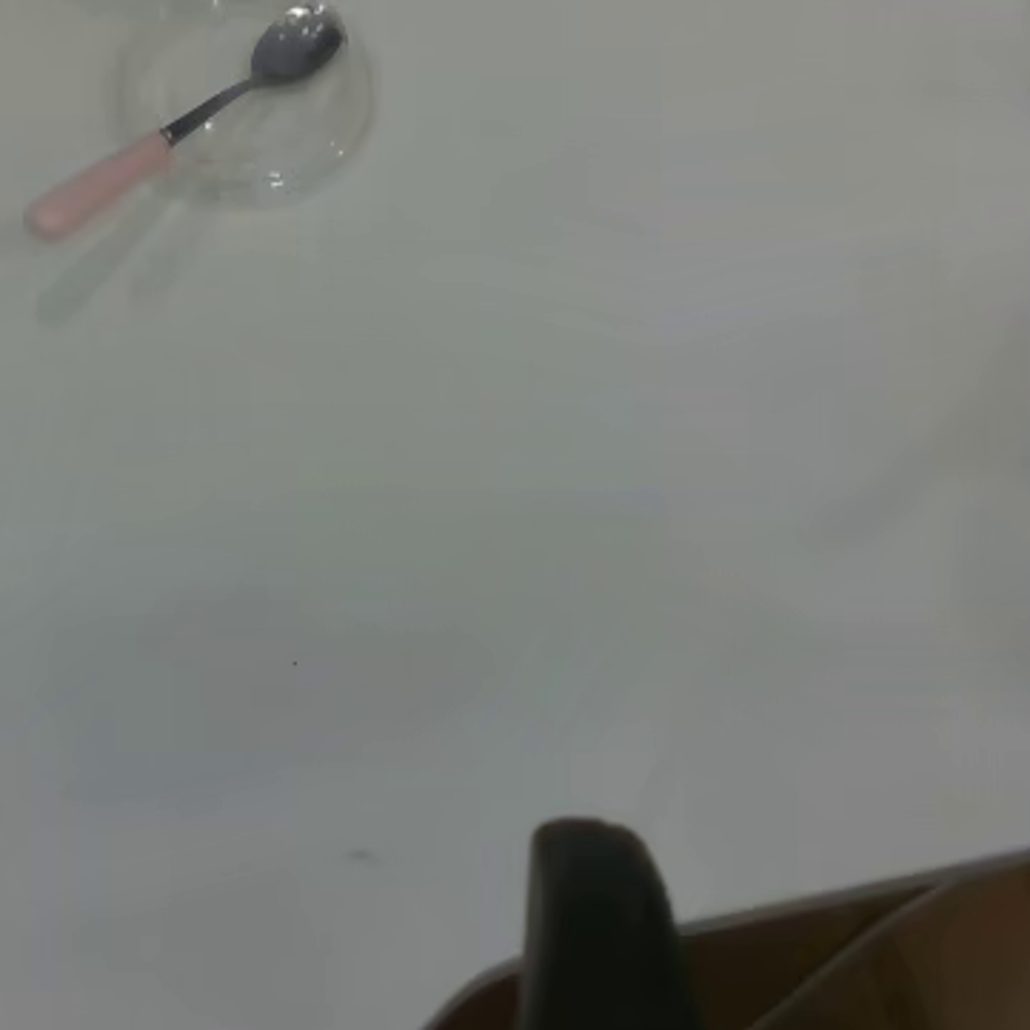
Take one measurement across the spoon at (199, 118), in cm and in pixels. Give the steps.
Real size ~ 12.9 cm
Edge pixels: (43, 236), (335, 17)
Apparent size = sqrt((335 - 43)**2 + (236 - 17)**2) = 365 px
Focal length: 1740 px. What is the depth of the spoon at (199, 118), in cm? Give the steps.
Depth = focal length * real size / apparent size = 1740 * 12.9 / 365 = 61.5 cm
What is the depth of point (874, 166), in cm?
57.2
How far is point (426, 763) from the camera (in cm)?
49.1
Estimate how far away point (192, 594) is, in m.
0.514
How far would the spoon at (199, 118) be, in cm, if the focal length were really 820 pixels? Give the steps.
Depth = focal length * real size / apparent size = 820 * 12.9 / 365 = 29.0 cm
